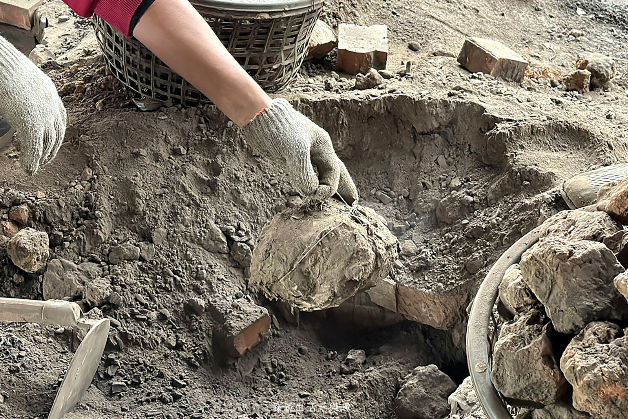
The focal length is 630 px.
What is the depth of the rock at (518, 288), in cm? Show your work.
Opposite edges: (506, 269), (528, 310)
Actual size ≈ 11.2 cm
Apparent size = √((528 − 506)² + (310 − 269)²) = 47 px
Distance = focal length × actual size / apparent size = 630 × 11.2 / 47 = 150.1 cm
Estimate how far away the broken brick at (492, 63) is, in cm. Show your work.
Opposite edges: (460, 51), (527, 67)
Actual size ≈ 35.2 cm
Apparent size = √((527 − 460)² + (67 − 51)²) = 69 px
Distance = focal length × actual size / apparent size = 630 × 35.2 / 69 = 321.4 cm
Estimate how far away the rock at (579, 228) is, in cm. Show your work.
Opposite edges: (542, 223), (627, 242)
Actual size ≈ 21.3 cm
Apparent size = √((627 − 542)² + (242 − 223)²) = 87 px
Distance = focal length × actual size / apparent size = 630 × 21.3 / 87 = 154.2 cm
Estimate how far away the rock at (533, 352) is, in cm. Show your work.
Opposite edges: (533, 309), (534, 403)
Actual size ≈ 20.2 cm
Apparent size = √((534 − 533)² + (403 − 309)²) = 94 px
Distance = focal length × actual size / apparent size = 630 × 20.2 / 94 = 135.4 cm
